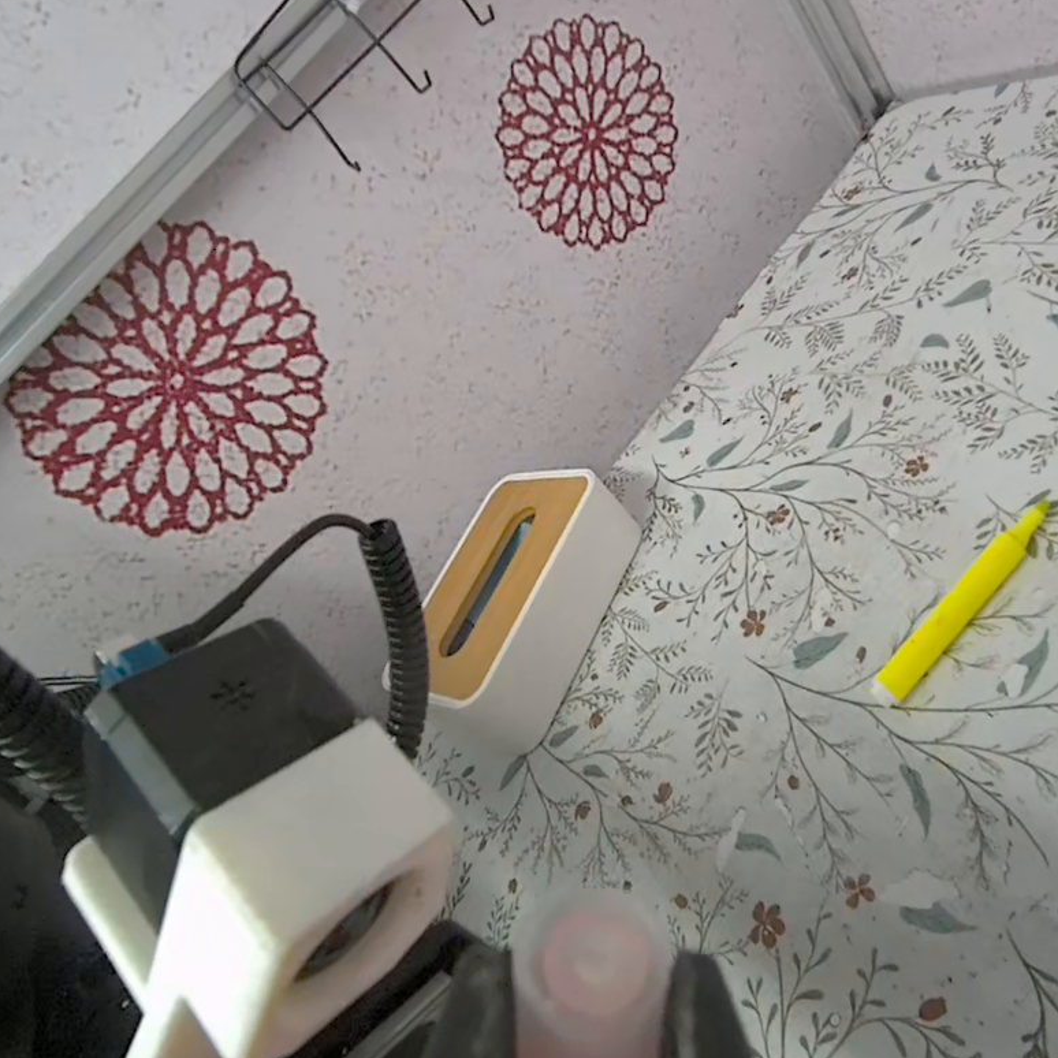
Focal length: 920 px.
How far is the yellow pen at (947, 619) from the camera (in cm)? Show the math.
Real size ≈ 12.1 cm
Opposite edges: (884, 694), (1050, 501)
Size in the image = √((1050 − 884)² + (694 − 501)²) = 255 px
Distance from the camera = focal length × real size / size in the image = 920 × 12.1 / 255 = 43.7 cm
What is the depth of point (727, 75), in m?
0.812
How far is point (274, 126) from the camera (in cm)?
64.0
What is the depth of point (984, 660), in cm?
42.7
